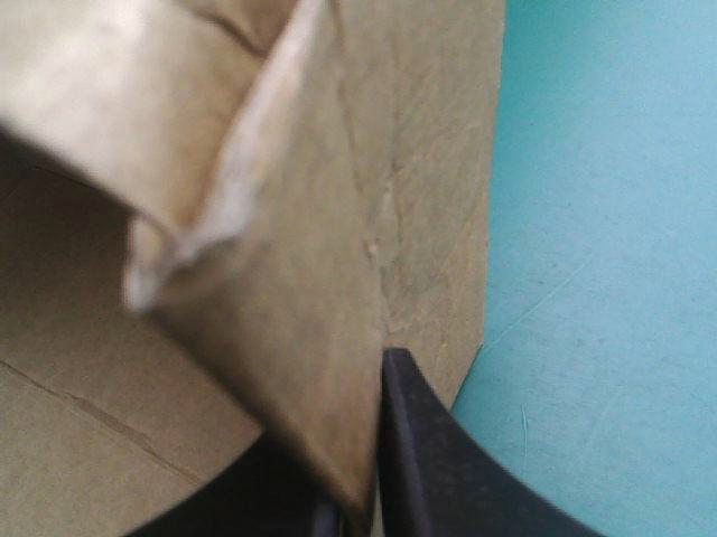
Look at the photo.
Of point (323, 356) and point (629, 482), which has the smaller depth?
Point (323, 356)

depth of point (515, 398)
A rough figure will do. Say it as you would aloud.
Two hundred twelve millimetres

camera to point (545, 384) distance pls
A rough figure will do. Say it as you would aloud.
Two hundred eleven millimetres

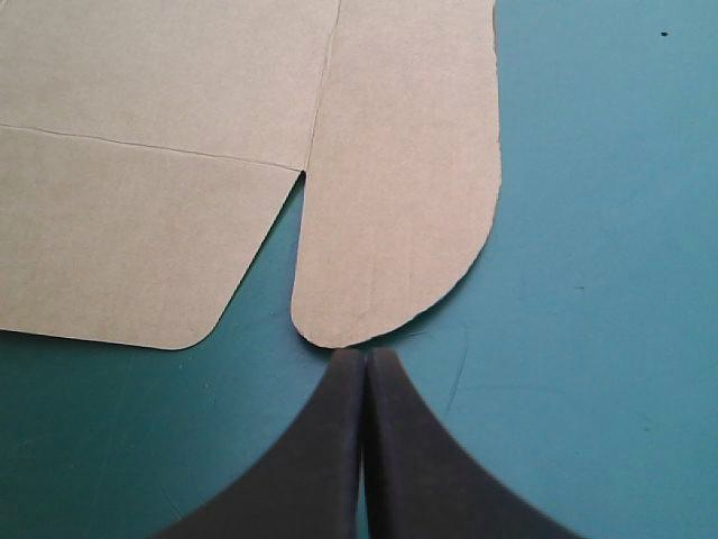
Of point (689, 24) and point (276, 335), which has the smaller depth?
Point (276, 335)

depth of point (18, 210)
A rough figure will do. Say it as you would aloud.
Two hundred seventy millimetres

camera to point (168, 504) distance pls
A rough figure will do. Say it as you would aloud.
Two hundred fifteen millimetres

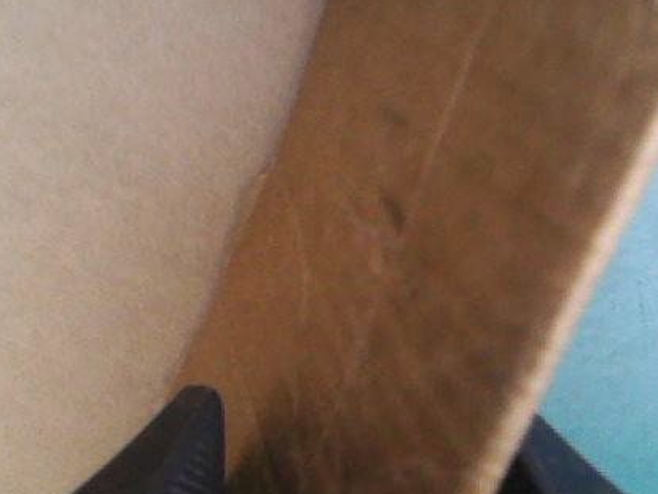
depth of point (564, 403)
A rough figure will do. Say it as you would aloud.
One hundred eighty-one millimetres

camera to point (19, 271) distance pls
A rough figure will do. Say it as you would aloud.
One hundred seventy-four millimetres

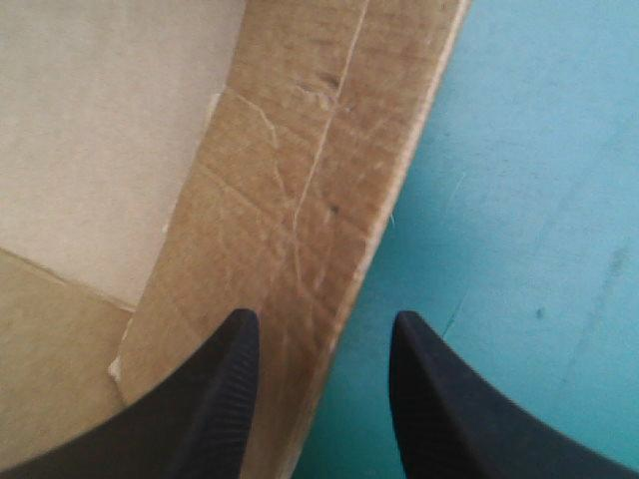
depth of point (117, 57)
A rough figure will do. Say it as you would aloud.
Two hundred twenty-two millimetres

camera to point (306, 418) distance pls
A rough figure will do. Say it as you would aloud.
One hundred nineteen millimetres

